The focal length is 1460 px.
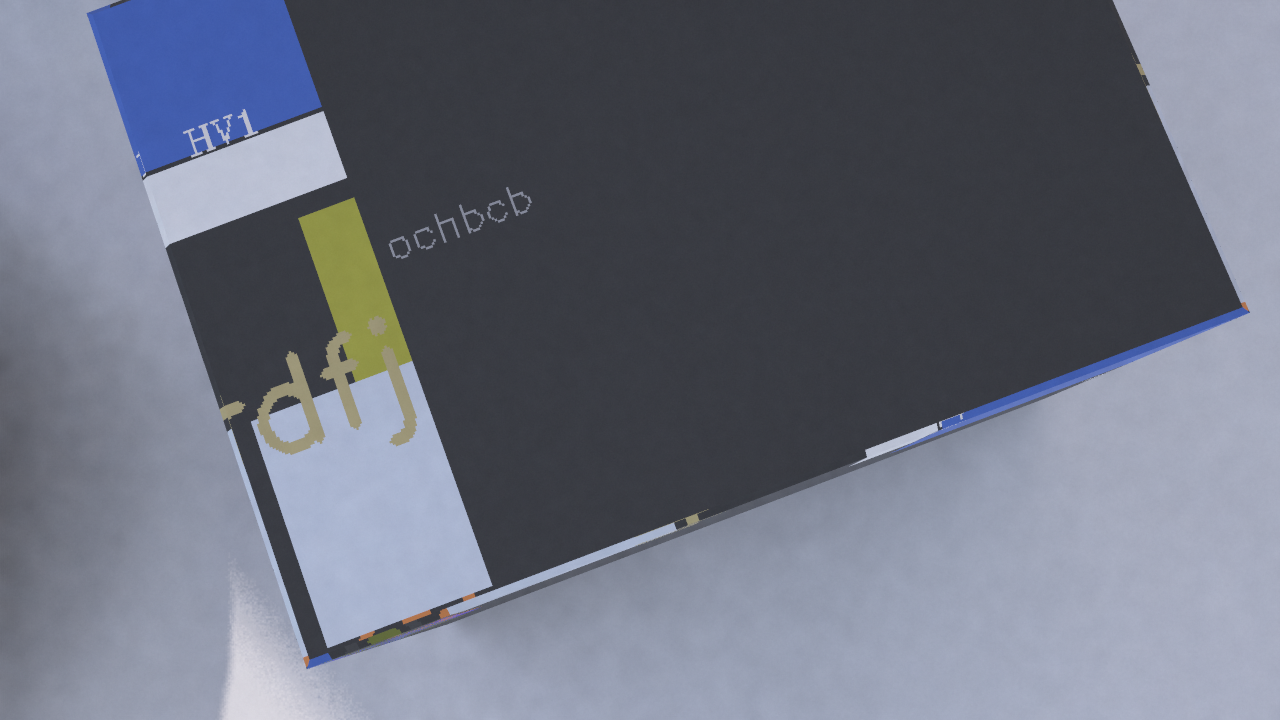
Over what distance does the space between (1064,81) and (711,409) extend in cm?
5.3

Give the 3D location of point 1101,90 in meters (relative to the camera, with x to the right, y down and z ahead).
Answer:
(0.050, -0.029, 0.158)

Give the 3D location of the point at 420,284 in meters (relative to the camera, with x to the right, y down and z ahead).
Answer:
(-0.024, -0.008, 0.158)

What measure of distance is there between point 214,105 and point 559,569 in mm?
64

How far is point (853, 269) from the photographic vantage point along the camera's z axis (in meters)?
0.157

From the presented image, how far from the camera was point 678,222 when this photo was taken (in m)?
0.158

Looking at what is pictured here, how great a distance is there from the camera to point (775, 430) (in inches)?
6.09

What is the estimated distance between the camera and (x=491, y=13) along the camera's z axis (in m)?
0.162

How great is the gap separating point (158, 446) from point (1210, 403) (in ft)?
0.589

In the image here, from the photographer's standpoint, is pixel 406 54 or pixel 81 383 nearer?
pixel 406 54

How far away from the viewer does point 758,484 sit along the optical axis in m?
0.154

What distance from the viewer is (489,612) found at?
0.806 feet

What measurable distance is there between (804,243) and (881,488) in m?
0.098

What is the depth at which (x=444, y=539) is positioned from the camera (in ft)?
0.507

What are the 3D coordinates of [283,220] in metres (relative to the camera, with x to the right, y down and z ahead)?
(-0.039, -0.015, 0.160)

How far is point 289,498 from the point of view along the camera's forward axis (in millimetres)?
156

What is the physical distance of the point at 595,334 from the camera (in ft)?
0.514

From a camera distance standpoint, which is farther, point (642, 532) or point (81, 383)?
point (81, 383)

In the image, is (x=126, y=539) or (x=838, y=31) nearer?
(x=838, y=31)

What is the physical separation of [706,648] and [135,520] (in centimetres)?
10.0
